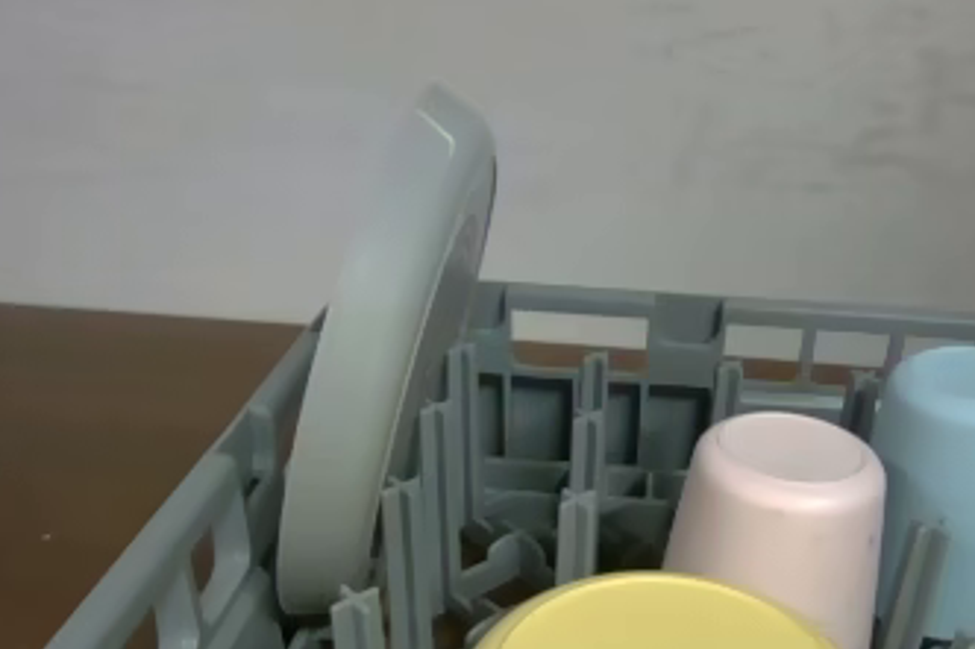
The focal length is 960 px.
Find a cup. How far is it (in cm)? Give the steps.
Pixel: (785, 486)
Edges: (683, 498), (875, 554)
Span in the image = √((875 − 683)² + (554 − 498)²) = 200 px
Actual span ≈ 5.9 cm
Depth = focal length × actual span / span in the image = 960 × 5.9 / 200 = 28.3 cm
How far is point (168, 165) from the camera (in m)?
0.59
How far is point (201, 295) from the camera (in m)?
0.63
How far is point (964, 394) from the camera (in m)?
0.31
